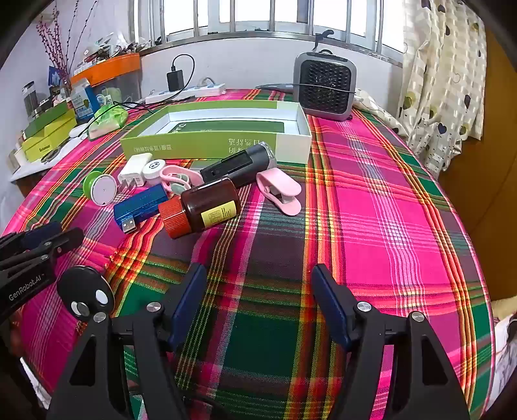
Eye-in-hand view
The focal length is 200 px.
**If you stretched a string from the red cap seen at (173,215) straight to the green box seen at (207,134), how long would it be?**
112 millimeters.

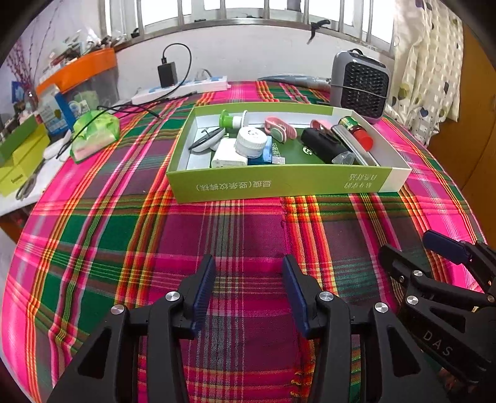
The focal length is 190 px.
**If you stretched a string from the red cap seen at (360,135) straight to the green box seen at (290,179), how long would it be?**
134 millimeters.

